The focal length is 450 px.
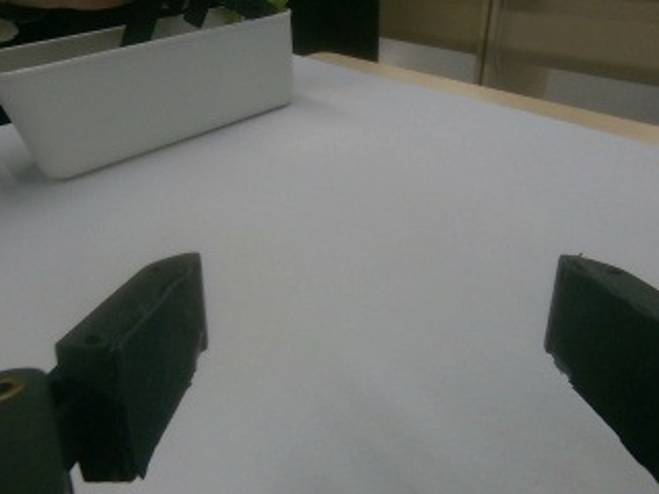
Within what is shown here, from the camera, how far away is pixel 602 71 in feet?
4.907

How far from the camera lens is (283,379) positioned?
21.8 cm

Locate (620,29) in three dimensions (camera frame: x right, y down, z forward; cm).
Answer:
(92.8, -69.3, 140.3)

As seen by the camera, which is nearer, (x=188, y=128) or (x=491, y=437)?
(x=491, y=437)

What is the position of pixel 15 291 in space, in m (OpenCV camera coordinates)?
(-0.199, 0.028, 0.284)

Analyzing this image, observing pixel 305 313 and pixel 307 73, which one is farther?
pixel 307 73

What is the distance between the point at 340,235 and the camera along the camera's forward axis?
1.007ft

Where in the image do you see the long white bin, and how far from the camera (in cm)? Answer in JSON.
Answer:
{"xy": [134, 87], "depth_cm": 39.0}

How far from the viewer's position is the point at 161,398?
2.98 inches

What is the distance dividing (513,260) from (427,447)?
13.9 centimetres

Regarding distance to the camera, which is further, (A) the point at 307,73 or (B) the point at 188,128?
(A) the point at 307,73

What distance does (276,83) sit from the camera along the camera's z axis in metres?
0.477

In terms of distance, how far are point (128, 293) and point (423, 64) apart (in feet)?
6.677

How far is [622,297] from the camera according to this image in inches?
3.08

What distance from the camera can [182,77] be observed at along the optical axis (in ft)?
1.350

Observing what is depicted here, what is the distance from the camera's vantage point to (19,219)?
1.152 ft

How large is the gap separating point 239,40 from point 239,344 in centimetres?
31.5
